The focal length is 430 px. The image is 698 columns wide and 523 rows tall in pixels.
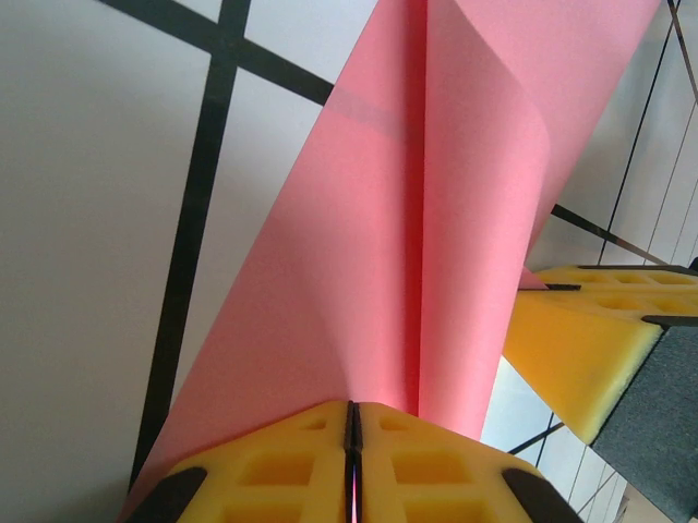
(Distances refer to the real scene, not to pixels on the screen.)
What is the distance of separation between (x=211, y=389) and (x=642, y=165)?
9.26 inches

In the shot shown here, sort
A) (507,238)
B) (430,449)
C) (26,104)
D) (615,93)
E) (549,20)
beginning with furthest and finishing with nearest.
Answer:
(615,93) > (549,20) > (507,238) > (430,449) > (26,104)

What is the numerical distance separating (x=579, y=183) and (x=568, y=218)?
1.4cm

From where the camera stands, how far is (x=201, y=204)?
61mm

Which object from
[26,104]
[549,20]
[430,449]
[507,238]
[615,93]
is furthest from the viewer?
[615,93]

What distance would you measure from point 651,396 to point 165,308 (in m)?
0.11

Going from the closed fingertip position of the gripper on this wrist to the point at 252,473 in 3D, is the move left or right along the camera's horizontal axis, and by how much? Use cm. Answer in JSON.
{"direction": "left", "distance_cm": 1.6}

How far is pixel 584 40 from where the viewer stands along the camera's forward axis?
0.13m

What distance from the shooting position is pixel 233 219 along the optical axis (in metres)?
0.07

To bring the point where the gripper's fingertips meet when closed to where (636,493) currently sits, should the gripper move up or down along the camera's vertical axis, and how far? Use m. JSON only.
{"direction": "down", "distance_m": 0.268}

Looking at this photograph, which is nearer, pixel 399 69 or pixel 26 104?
pixel 26 104

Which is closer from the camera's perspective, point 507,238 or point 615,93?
point 507,238

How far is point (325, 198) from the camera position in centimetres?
7.6

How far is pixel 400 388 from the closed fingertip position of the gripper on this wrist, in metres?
0.02

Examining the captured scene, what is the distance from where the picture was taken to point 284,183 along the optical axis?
0.228ft

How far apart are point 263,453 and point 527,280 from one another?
3.67 inches

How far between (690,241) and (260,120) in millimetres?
461

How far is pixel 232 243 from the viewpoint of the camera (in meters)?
0.07

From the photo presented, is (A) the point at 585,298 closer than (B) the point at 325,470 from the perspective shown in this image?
No

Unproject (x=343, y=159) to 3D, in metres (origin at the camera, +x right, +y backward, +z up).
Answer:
(-0.001, -0.077, 0.019)

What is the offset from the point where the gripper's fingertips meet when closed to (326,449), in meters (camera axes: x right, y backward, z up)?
(-0.005, 0.024, 0.004)

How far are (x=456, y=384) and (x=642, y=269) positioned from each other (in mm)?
89

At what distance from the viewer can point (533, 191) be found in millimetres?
92

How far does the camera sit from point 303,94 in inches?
2.67

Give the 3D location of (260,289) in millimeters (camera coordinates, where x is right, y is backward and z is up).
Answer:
(-14, -71, -4)

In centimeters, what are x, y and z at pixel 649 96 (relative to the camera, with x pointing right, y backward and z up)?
(13.7, -19.4, 7.6)

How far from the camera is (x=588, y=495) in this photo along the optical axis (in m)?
0.34
